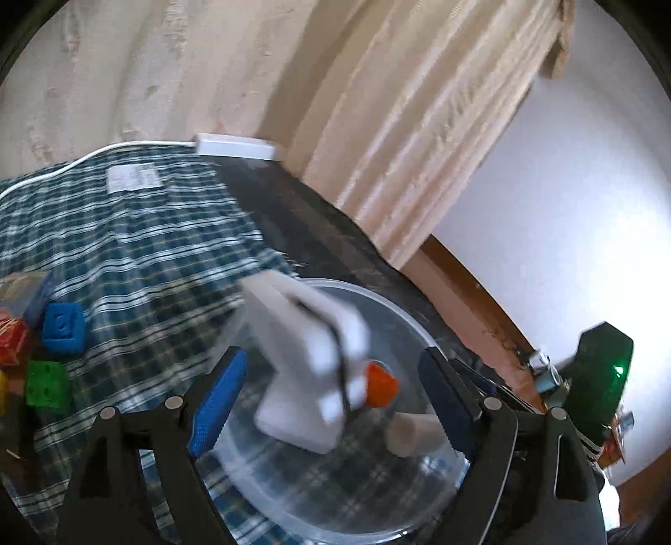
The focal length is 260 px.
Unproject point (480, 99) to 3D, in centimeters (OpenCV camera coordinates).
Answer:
(58.3, -70.0, 68.3)

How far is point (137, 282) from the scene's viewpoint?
0.176 meters

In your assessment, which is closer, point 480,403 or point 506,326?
point 480,403

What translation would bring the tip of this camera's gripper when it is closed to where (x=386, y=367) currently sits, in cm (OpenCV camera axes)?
(5.6, 5.4, 11.4)

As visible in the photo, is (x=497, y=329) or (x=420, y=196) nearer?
(x=420, y=196)

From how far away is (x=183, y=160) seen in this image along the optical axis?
331 mm

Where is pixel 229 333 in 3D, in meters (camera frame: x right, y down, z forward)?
(-0.067, 0.036, 0.160)

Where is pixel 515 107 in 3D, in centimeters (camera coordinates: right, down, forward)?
(96.3, -89.7, 84.0)

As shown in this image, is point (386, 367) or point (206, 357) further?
point (386, 367)

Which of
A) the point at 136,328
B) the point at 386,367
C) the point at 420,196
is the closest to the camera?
the point at 136,328

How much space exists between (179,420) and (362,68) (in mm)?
592

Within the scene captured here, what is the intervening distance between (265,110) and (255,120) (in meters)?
0.027

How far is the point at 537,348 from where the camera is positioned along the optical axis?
79.55 inches

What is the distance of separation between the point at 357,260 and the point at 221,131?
0.352 meters

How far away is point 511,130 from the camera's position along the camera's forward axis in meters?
1.615

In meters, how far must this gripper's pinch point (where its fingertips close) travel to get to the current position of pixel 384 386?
0.088

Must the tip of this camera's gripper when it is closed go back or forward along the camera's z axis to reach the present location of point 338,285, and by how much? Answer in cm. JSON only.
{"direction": "forward", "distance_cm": 11.8}

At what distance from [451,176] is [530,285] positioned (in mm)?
1718

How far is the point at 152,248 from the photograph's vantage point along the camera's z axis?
206mm

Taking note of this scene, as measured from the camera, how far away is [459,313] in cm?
205.2

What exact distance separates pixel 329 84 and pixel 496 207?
2.286 m

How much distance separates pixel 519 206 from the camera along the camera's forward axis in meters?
1.832

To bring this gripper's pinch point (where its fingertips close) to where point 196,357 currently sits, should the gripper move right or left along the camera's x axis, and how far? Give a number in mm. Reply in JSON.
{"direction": "left", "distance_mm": 98}

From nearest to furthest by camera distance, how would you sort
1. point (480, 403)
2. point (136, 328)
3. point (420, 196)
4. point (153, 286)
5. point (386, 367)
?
point (480, 403)
point (136, 328)
point (153, 286)
point (386, 367)
point (420, 196)

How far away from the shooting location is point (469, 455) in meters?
0.056

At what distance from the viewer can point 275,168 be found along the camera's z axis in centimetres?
45.4

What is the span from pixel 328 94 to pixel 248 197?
239mm
